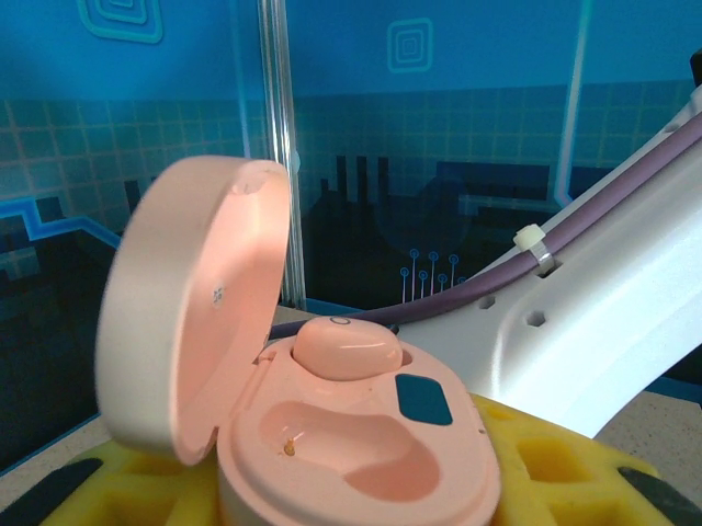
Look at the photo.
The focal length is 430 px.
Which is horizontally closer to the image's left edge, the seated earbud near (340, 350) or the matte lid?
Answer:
the matte lid
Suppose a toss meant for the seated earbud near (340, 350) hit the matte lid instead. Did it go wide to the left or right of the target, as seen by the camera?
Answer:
left
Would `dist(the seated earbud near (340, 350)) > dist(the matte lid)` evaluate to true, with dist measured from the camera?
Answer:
yes
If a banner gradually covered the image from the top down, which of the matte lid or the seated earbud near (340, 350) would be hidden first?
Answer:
the matte lid
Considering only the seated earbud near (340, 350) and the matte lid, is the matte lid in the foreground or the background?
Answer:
the foreground
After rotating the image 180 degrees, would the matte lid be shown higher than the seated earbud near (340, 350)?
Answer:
no
